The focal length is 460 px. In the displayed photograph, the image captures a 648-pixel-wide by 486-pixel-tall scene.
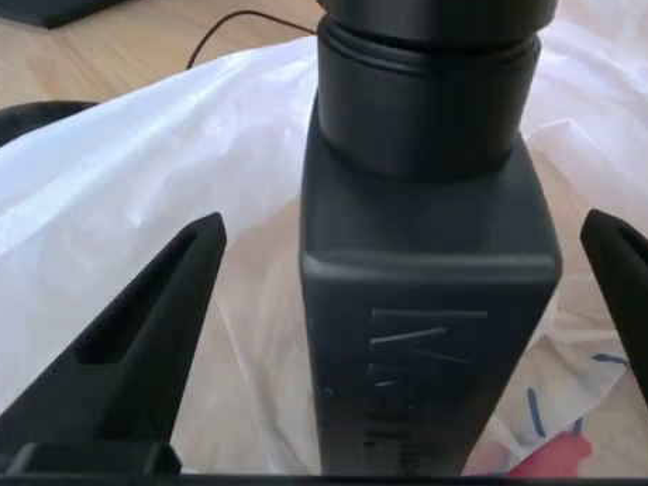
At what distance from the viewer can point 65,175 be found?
137 millimetres

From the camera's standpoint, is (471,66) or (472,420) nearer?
(471,66)

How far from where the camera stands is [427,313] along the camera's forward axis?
6.1 cm

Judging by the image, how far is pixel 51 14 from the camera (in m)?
0.426

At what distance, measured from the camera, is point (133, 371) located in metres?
0.078

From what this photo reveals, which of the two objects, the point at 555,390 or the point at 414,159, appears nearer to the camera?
the point at 414,159

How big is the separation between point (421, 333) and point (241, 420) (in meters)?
0.097

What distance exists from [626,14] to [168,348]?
34.0 centimetres

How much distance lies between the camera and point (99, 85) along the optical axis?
363 mm

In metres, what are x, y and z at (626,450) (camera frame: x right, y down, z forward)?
(0.101, 0.069, 0.141)

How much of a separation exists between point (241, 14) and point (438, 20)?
466 millimetres

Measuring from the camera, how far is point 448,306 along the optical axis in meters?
0.059

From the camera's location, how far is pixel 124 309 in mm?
91

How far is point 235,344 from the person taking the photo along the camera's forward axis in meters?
0.156

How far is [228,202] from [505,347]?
112 mm

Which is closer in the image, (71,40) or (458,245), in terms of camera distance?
(458,245)

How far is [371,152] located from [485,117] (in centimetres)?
1.6

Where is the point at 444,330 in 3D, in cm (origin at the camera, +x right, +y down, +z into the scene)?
(1.7, 1.2, 6.3)

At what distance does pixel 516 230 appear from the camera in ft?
0.192

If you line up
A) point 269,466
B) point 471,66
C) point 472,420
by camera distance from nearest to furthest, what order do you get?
1. point 471,66
2. point 472,420
3. point 269,466

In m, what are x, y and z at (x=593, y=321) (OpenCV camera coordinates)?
(0.101, 0.030, 0.160)

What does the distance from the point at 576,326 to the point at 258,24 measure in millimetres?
408

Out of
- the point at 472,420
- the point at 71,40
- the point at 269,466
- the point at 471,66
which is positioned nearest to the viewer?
the point at 471,66
